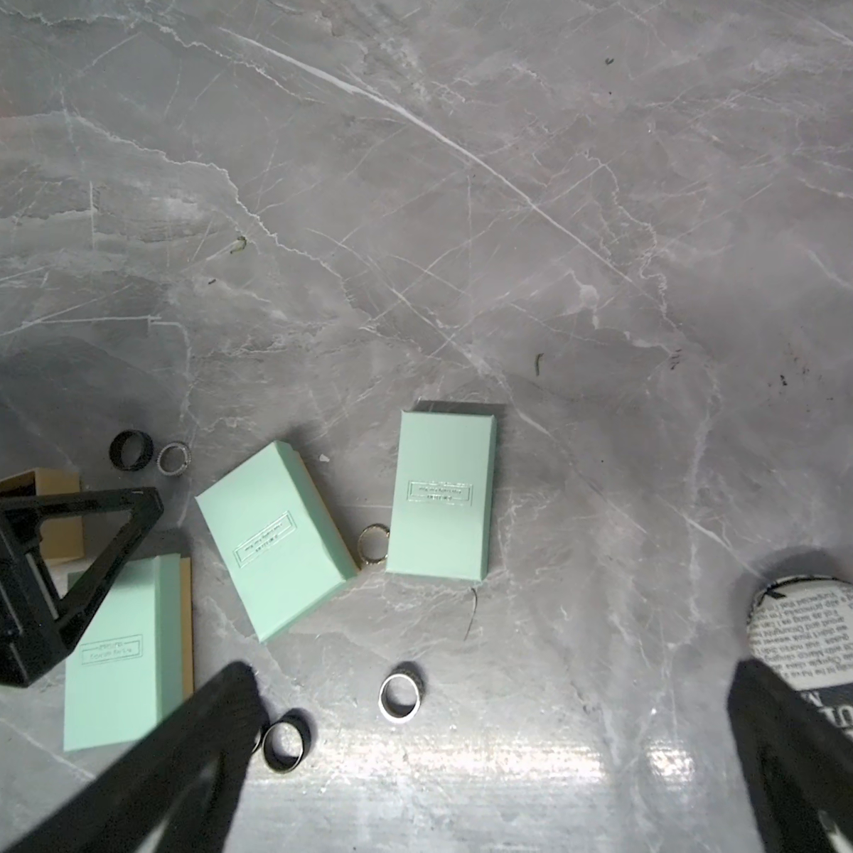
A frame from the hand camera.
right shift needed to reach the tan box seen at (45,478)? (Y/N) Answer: N
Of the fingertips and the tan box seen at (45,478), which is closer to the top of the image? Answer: the tan box seen at (45,478)
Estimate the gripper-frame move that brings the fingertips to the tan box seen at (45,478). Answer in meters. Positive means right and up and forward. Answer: -0.253, -0.065, 0.168
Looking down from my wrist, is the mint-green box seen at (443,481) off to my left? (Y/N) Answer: Y
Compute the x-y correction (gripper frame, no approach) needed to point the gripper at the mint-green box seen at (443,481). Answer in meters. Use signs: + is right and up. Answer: -0.021, -0.052
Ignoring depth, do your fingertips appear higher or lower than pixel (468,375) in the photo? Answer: lower
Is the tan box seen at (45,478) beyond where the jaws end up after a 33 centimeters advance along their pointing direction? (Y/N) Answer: N
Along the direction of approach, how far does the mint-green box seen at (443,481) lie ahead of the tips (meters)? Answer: 0.147
